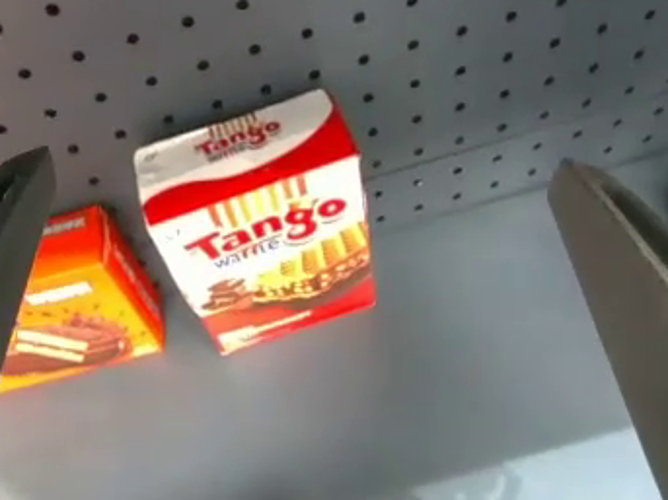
Prompt: Can the hand, opened 21cm, get around the red-and-white wafer box @ (248,183)? True or false?
Response: True.

Prompt: distance from the red-and-white wafer box @ (248,183) to the orange box @ (88,318)? In centimeters, please.
Response: About 13.2cm.

